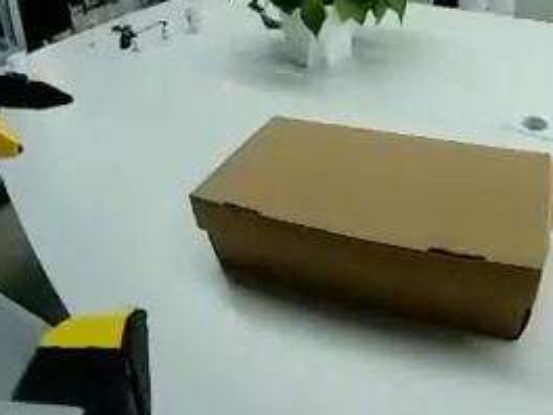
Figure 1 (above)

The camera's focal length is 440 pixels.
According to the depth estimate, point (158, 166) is 634 millimeters from the camera.
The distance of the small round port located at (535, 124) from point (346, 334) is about 429 millimeters.
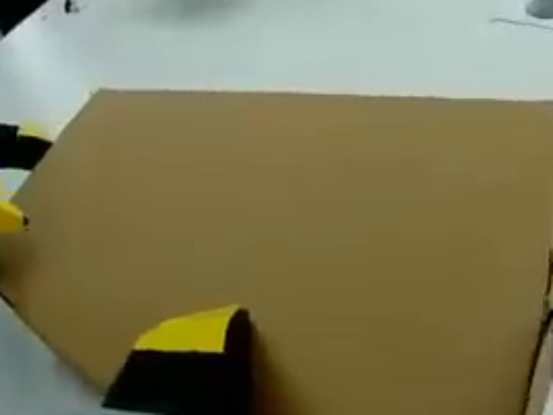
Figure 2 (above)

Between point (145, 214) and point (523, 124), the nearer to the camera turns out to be point (523, 124).
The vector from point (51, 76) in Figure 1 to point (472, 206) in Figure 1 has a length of 1226 millimeters.
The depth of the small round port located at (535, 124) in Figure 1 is 548 millimeters.
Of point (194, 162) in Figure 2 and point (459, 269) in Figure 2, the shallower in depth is point (459, 269) in Figure 2.
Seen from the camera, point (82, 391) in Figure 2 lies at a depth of 264 millimeters.
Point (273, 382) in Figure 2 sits 117 millimeters from the camera.
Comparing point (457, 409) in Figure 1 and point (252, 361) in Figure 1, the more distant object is point (252, 361) in Figure 1.
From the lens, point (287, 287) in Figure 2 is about 135 millimeters away.
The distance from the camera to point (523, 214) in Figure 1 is 294 millimeters.
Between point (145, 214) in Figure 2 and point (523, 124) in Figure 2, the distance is 155 millimeters.
